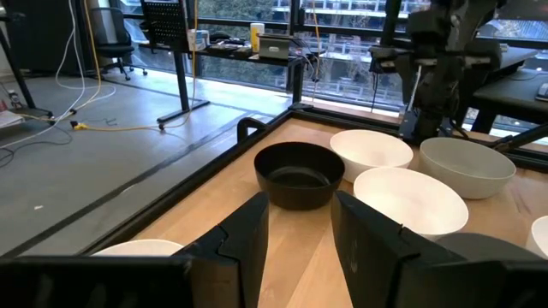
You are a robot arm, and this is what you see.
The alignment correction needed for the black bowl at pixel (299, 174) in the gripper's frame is 1.3 inches right and 6.5 inches down.
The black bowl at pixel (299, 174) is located 17.3 inches from the end effector's fingertips.
